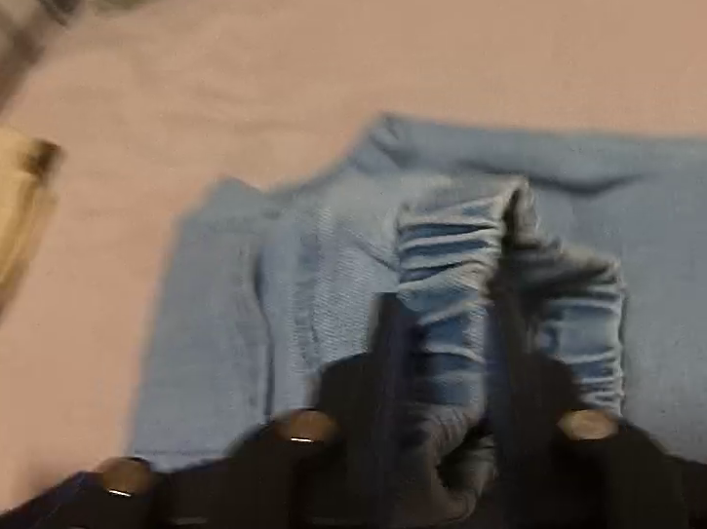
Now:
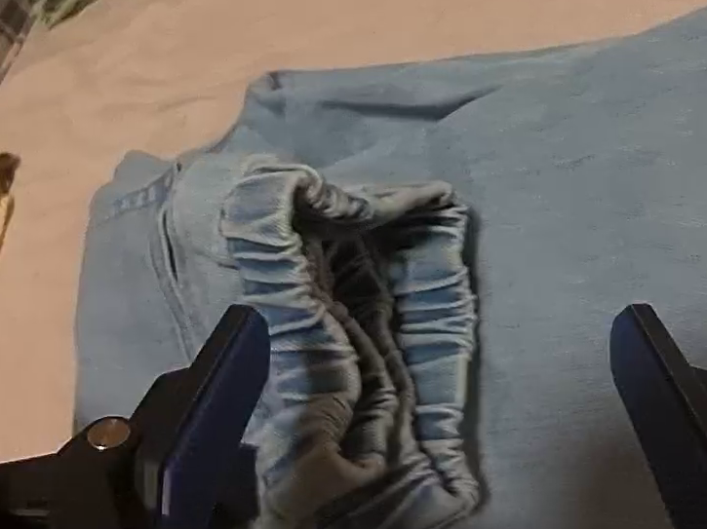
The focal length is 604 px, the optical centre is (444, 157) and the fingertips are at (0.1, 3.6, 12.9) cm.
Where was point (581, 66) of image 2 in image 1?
out of view
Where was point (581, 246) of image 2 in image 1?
out of view
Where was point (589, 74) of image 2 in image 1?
out of view
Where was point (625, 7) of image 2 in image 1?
out of view
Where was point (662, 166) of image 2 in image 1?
out of view
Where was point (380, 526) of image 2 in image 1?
out of view
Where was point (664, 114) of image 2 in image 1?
out of view
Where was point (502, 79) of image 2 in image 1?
[655, 166]
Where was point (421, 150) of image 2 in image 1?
[570, 224]
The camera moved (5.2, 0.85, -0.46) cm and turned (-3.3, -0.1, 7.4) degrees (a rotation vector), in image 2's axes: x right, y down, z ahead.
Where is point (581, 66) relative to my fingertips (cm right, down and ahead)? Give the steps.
Same point in image 1: out of view, so can't triangulate
Depth ≈ 18.7 cm
Right of the camera ≈ 4.4 cm
Down from the camera ≈ -2.9 cm
Offset = (right, down, depth) - fingertips = (4.4, -2.9, 18.7) - (0.1, 3.6, 12.9) = (4.3, -6.5, 5.8) cm
Would closing now pinch that exact spot? no
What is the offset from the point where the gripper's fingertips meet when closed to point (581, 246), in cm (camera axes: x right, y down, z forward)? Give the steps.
Same point in image 1: out of view, so can't triangulate
Depth ≈ 16.4 cm
Right of the camera = (x - centre x) · depth / focal length = (581 - 444) · 16.4 / 604 = 3.7 cm
Down from the camera = (y - centre y) · depth / focal length = (246 - 157) · 16.4 / 604 = 2.4 cm
Offset = (right, down, depth) - fingertips = (3.7, 2.4, 16.4) - (0.1, 3.6, 12.9) = (3.6, -1.2, 3.5) cm
Would closing now pinch that exact spot? no
